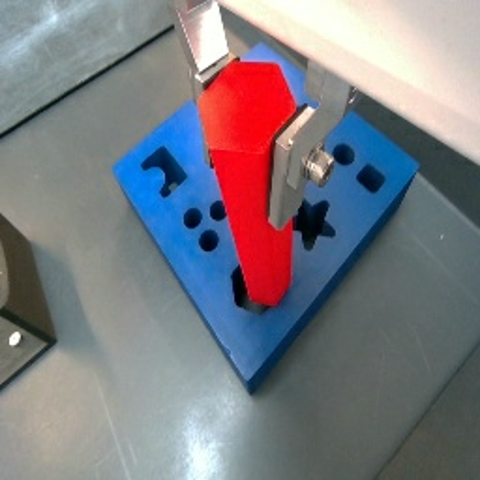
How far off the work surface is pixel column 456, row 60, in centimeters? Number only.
24.3
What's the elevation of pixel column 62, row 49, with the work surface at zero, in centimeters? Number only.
3.4
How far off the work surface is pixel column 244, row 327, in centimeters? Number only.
4.9
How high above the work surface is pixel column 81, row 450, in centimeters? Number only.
0.0
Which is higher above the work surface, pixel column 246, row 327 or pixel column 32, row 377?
pixel column 246, row 327
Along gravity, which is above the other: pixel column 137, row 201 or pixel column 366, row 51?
pixel column 366, row 51
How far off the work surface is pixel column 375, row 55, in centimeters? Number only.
23.8
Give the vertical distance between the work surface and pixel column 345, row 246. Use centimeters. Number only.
4.9
